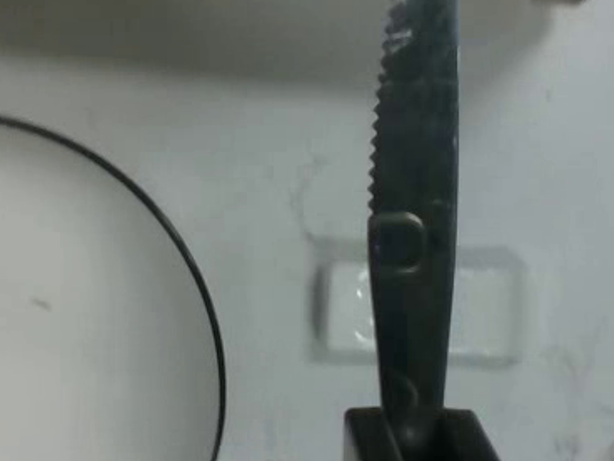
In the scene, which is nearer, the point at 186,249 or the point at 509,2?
the point at 186,249

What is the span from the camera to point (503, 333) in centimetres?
34.2

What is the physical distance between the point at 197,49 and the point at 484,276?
0.413 ft

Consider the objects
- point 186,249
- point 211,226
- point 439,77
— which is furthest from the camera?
point 211,226

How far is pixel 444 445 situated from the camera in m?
0.170

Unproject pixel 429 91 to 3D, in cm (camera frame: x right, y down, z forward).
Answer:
(2.1, -2.4, 17.5)

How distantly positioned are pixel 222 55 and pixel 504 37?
9.7 cm

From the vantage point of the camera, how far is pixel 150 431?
346mm

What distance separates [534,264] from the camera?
356 mm

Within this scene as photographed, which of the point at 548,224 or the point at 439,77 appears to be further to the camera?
the point at 548,224

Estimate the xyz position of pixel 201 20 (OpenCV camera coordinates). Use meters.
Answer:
(-0.037, -0.073, 0.354)

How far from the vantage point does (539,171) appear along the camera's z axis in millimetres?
358

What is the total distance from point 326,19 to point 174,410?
0.478 feet

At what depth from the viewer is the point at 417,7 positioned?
175 mm

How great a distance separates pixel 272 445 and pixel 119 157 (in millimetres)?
114

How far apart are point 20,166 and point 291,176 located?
0.306 feet

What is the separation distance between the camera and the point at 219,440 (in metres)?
0.321

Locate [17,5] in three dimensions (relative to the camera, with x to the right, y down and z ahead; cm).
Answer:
(-10.0, -7.8, 35.1)

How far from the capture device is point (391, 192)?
6.94 inches

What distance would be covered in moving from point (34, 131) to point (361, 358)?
0.136 m

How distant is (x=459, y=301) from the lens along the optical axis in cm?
34.2

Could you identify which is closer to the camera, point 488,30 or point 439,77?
point 439,77

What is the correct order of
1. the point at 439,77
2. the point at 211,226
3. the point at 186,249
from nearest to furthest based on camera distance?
the point at 439,77, the point at 186,249, the point at 211,226
